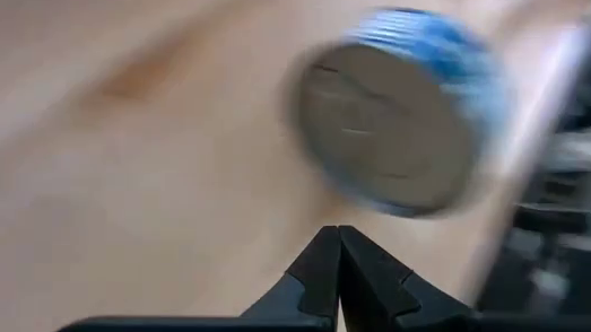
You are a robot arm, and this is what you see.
Could you estimate how far the surface at (98,134) is from the camera?
A: 591 mm B: 1231 mm C: 284 mm D: 137 mm
D

When you look at this photo, can you tell me which of the two, the surface at (489,216) or the surface at (122,295), is positioned farther away from the camera that took it?
A: the surface at (122,295) B: the surface at (489,216)
B

Report the depth value at the surface at (385,299).
A: 131 mm B: 62 mm
B

Please determine whether the surface at (493,198) is closer to the camera than the surface at (107,164).
A: Yes B: No
B

how far away is the surface at (513,99) from the camera in this shot
A: 157 mm B: 278 mm
B

How far does the surface at (107,164) sit from the surface at (98,134)?
11 mm

